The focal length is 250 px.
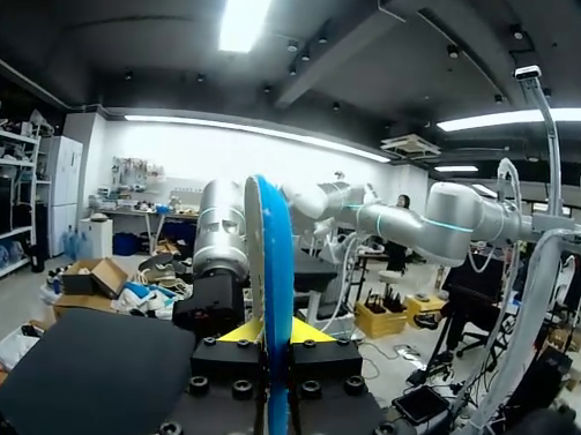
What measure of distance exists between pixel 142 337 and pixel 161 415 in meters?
0.293

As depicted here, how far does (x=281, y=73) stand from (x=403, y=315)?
398.2cm

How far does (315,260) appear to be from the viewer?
1.779 meters

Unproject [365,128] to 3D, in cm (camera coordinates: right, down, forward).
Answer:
(173.1, -205.0, 518.1)

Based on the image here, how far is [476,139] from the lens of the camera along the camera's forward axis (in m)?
3.793

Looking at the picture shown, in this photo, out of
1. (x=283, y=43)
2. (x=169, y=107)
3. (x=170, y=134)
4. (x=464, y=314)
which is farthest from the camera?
(x=170, y=134)

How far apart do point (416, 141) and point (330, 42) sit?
9.772ft

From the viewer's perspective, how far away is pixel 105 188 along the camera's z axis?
12.275ft

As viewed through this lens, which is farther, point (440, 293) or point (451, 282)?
point (440, 293)

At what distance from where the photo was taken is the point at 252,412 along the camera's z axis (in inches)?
2.11

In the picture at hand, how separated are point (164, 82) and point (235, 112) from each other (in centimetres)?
156.8

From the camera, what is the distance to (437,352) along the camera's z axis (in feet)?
4.326

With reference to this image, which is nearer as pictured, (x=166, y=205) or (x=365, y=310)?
(x=365, y=310)

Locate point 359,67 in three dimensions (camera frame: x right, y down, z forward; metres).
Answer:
(1.094, -2.337, 3.174)

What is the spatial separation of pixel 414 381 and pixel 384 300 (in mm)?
1063

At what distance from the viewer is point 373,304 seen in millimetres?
2264

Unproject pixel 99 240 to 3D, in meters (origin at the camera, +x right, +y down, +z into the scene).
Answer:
(-2.678, 0.291, 2.670)

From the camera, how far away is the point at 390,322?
2.113 m

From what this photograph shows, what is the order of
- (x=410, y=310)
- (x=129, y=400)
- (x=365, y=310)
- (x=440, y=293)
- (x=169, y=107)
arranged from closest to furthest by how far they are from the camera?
(x=129, y=400) → (x=365, y=310) → (x=410, y=310) → (x=440, y=293) → (x=169, y=107)

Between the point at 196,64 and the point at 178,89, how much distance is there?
2.373ft

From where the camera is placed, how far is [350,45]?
2157mm

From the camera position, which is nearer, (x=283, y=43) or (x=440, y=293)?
(x=283, y=43)

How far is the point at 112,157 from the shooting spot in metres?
3.878
